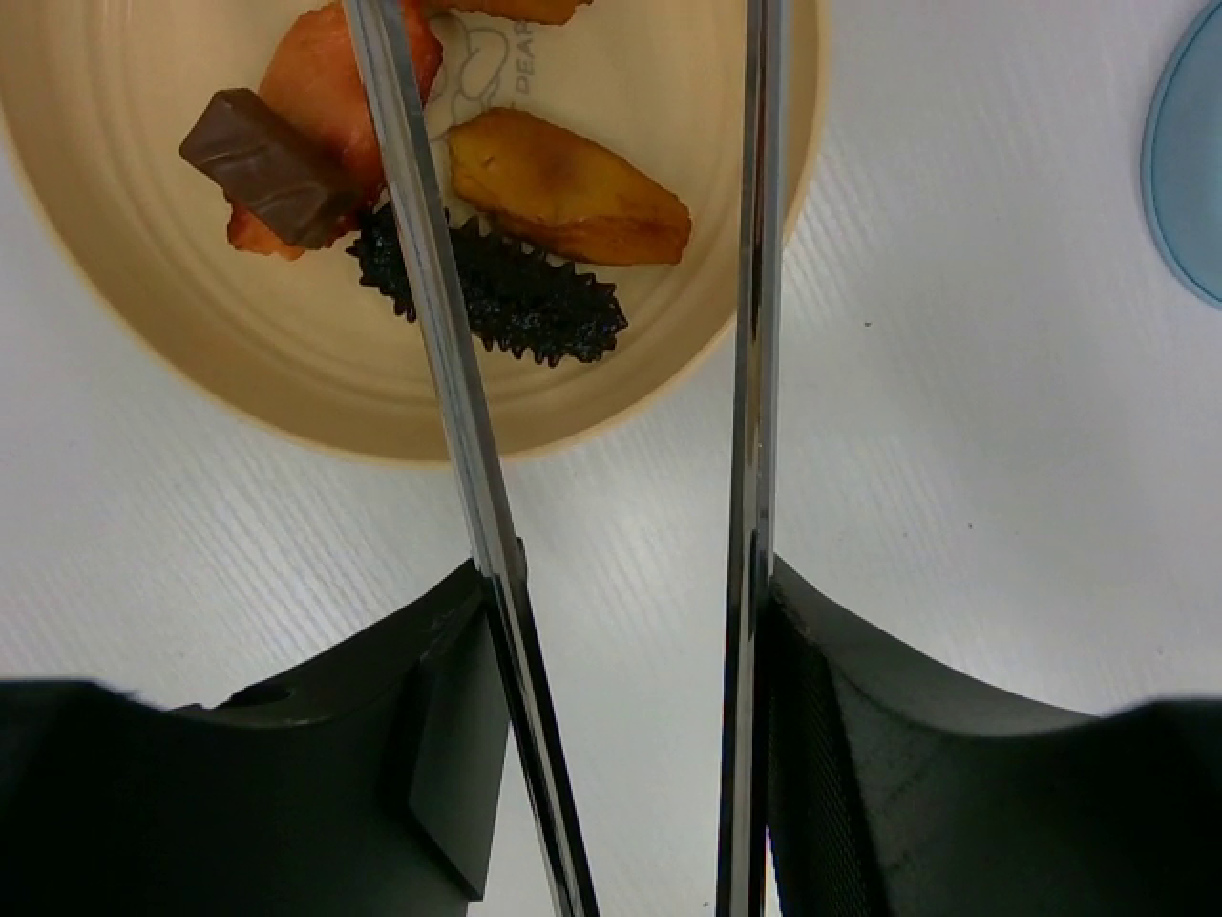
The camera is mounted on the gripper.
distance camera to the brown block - 6.6 inches.
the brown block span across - 0.9 inches.
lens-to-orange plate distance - 7.6 inches.
